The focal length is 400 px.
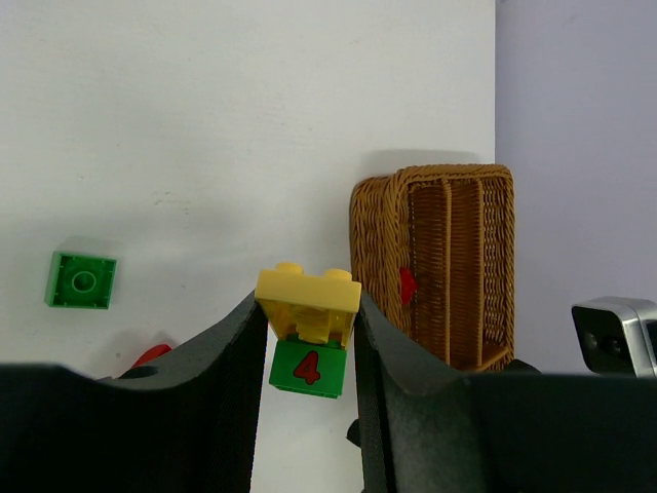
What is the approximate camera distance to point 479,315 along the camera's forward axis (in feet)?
1.738

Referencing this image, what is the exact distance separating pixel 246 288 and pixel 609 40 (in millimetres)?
613

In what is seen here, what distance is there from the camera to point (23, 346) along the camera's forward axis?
235mm

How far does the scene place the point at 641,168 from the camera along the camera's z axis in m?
0.558

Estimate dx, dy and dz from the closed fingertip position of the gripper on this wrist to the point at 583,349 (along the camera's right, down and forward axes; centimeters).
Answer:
(15.5, 4.1, 8.2)

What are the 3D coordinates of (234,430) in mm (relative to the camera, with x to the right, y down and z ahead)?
(-22, 42, 93)

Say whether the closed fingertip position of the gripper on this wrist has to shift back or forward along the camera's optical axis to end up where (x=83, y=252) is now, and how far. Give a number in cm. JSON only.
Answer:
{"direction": "forward", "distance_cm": 10.5}

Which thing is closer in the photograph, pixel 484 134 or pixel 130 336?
pixel 130 336

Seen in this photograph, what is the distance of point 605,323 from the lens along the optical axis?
211 mm

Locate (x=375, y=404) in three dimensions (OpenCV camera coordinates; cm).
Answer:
(1.0, 3.1, 7.9)

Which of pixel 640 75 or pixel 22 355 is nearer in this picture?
pixel 22 355

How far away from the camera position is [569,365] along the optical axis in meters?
0.664

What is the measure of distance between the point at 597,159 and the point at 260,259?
541 millimetres

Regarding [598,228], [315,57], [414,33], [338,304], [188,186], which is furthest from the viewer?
[598,228]

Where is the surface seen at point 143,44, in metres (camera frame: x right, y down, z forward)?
(-0.125, -0.139, 0.270)

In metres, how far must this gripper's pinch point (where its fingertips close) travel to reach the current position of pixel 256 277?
0.206

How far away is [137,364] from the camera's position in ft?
0.903

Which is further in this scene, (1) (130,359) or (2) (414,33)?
(2) (414,33)

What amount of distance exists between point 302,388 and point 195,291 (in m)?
0.171

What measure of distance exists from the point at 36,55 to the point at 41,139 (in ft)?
0.155

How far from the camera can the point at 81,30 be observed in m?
0.245

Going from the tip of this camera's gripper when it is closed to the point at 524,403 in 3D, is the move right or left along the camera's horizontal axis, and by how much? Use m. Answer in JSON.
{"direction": "right", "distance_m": 0.022}

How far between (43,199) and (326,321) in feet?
0.668

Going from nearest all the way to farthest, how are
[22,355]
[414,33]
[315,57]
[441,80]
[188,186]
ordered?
[22,355]
[188,186]
[315,57]
[414,33]
[441,80]

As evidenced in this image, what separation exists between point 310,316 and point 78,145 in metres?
0.207

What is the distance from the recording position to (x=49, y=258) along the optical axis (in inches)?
9.50

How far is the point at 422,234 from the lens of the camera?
1.560 feet
